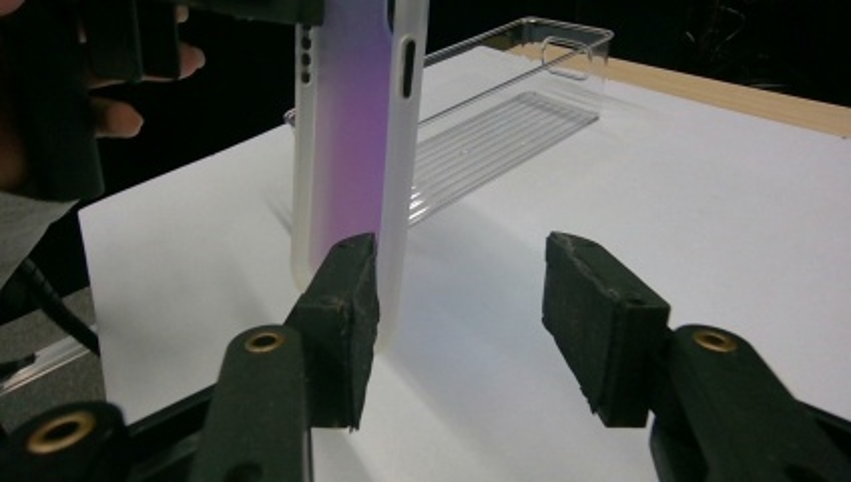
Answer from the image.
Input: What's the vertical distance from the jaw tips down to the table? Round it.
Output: 12 centimeters
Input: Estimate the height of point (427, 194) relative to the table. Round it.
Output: 0 centimeters
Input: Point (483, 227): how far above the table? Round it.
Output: 0 centimeters
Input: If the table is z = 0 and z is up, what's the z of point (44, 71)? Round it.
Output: 16 centimeters
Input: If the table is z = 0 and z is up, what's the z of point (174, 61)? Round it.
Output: 15 centimeters
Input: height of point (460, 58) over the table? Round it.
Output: 6 centimeters
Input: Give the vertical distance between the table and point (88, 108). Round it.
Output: 14 centimeters
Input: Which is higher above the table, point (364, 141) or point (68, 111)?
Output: point (68, 111)
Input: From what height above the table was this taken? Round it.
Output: 20 centimeters
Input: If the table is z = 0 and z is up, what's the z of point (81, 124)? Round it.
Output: 13 centimeters
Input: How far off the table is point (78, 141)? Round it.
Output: 13 centimeters
